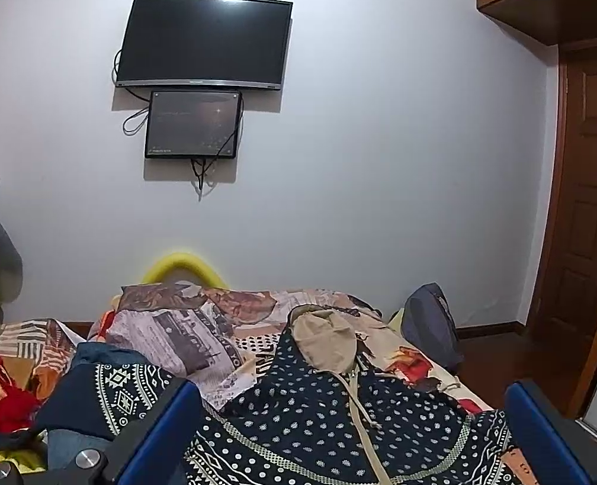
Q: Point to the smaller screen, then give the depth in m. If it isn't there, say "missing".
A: (192, 125), 1.40 m
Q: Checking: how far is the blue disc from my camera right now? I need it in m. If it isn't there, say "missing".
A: missing
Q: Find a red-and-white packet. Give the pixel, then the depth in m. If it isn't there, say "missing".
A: missing
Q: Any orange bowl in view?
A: no
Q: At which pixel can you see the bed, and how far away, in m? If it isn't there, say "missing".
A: (246, 324), 0.87 m
